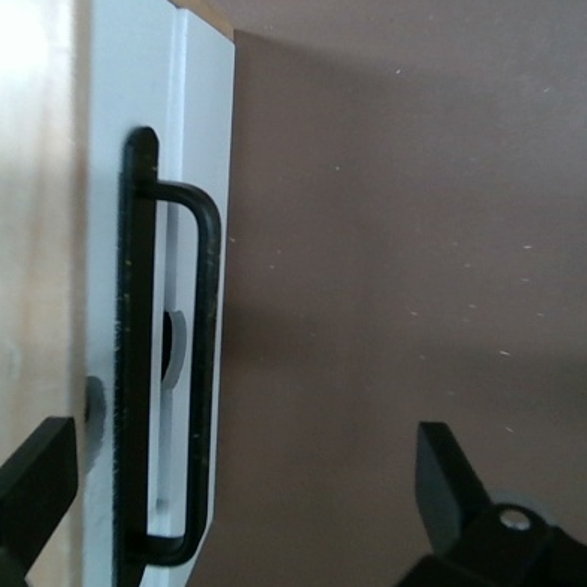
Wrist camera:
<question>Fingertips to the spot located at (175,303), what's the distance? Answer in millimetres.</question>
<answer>97mm</answer>
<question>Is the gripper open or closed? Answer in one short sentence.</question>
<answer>The gripper is open.</answer>
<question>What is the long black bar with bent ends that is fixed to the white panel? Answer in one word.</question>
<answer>Handle</answer>
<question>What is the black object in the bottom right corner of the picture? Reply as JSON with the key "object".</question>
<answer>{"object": "gripper finger"}</answer>
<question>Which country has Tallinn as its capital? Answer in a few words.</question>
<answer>Estonia</answer>
